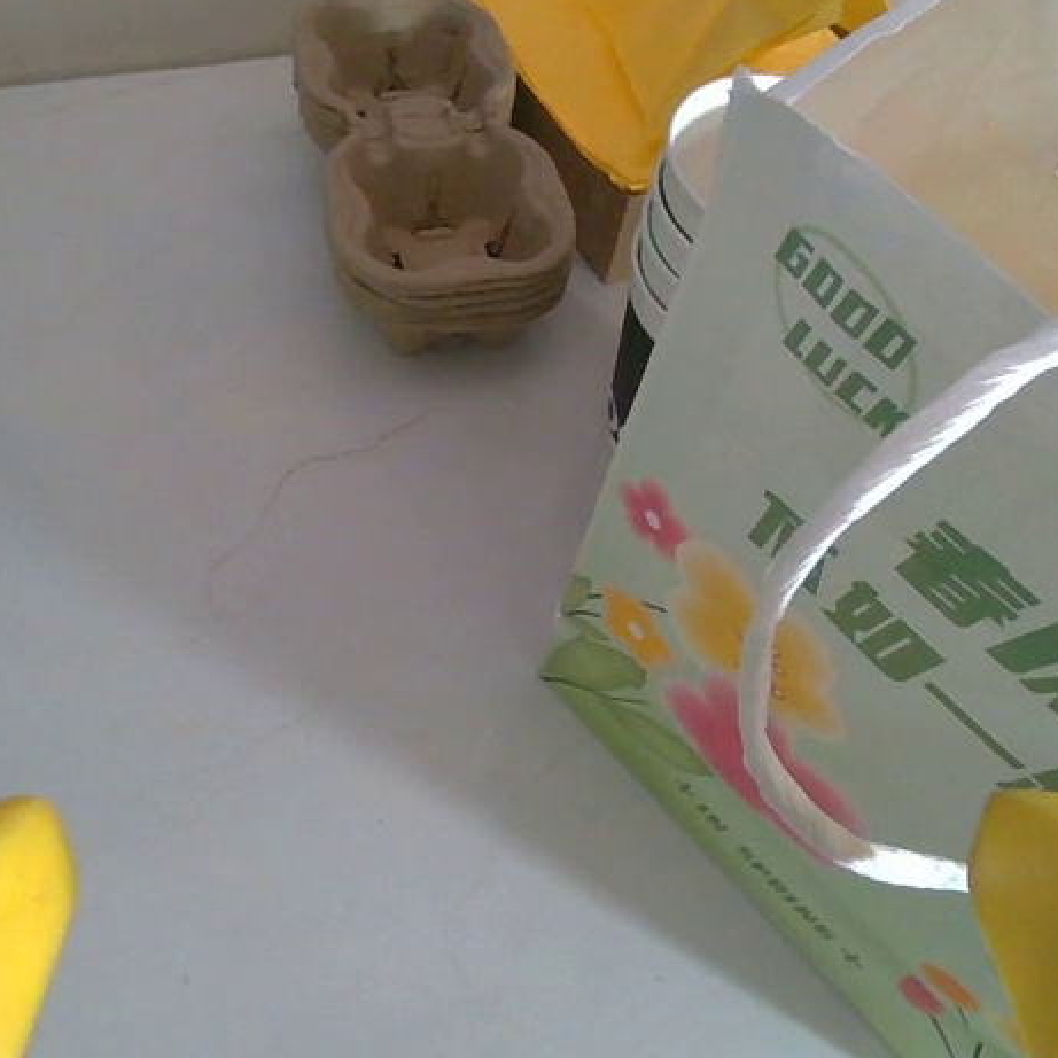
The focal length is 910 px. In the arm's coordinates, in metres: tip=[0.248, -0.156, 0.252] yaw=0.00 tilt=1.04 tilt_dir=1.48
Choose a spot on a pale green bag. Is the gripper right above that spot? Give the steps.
Pale green bag: pixel (1020, 623)
Going straight down, the gripper lands at: (419, 1014)
Error right in the picture ≈ 0.086 m
Error up in the picture ≈ 0.041 m
Picture right, in the arm's axes = (cos(yaw), sin(yaw)) = (cos(0.00), sin(0.00)) = (1.000, 0.000)
Picture up, in the arm's axes = (-sin(yaw), cos(yaw)) = (0.000, 1.000)
Move = error right * picture right + error up * picture up = 0.086 * (1.000, 0.000) + 0.041 * (0.000, 1.000) = (0.086, 0.041) m
New position = tip + move = (0.248, -0.156) + (0.086, 0.041) = (0.334, -0.115) m
Length of the move = sqrt(0.086^2 + 0.041^2) = 0.095 m
Lined up (within 0.02 m)? 0.095 >= 0.02, so no
